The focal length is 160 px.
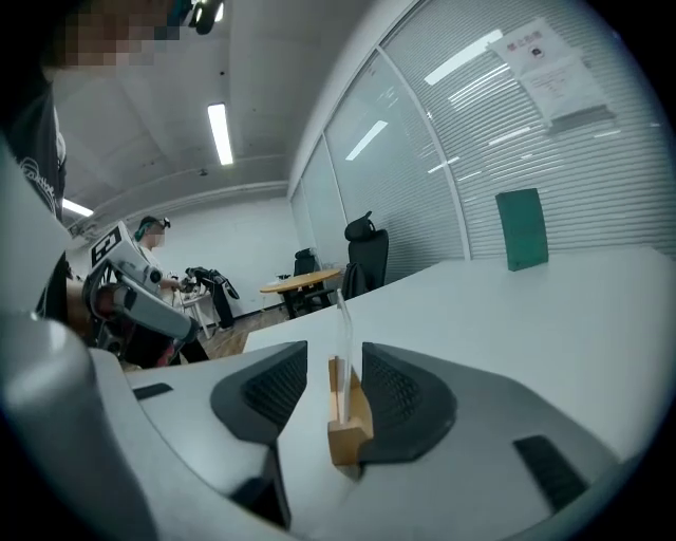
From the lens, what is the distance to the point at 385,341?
287mm

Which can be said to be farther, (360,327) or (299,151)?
(299,151)

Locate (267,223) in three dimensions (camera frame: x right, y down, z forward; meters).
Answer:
(-1.662, -1.084, 3.622)

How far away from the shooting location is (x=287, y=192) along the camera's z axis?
359.5 centimetres

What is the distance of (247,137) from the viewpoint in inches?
96.43

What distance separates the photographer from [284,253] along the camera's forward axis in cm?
379.8

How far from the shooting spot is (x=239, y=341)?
2.219 meters

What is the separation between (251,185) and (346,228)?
2976mm

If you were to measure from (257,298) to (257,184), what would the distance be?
8.639 ft

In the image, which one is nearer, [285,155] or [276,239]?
[285,155]

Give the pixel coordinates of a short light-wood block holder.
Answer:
[344,427]

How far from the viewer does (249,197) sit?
3.425 metres

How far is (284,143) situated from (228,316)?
4.050 m

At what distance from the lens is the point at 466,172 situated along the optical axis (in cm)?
57.8

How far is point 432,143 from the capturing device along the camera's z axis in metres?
0.669

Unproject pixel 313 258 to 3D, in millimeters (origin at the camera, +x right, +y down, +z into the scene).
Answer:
(-443, -188, 3012)

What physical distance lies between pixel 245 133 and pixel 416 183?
135.72 inches

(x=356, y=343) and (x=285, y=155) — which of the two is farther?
(x=285, y=155)
